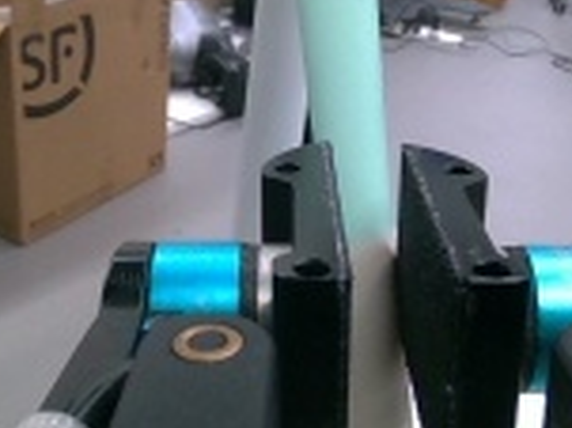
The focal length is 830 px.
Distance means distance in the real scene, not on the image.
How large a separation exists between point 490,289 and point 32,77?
70.69 inches

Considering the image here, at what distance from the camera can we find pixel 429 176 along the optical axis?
9.8 cm

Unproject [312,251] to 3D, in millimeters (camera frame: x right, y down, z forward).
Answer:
(3, 4, 82)

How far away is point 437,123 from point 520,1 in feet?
6.408

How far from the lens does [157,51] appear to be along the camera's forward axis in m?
2.080

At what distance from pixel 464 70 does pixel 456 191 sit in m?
3.447

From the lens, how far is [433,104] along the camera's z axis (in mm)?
3043

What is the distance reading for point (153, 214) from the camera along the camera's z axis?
210.5cm

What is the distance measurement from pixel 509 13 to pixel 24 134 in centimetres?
314.1

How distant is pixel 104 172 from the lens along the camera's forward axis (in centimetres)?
207.6

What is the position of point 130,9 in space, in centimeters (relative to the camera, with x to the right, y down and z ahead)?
(-37.0, -48.9, 194.4)

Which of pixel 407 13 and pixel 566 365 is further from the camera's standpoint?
pixel 407 13

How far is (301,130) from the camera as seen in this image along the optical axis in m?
0.265

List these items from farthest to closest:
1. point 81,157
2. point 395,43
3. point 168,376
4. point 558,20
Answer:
point 558,20, point 395,43, point 81,157, point 168,376

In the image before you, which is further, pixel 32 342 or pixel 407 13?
pixel 407 13

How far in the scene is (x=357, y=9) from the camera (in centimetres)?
12.7

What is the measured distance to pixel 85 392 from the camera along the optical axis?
0.234 feet
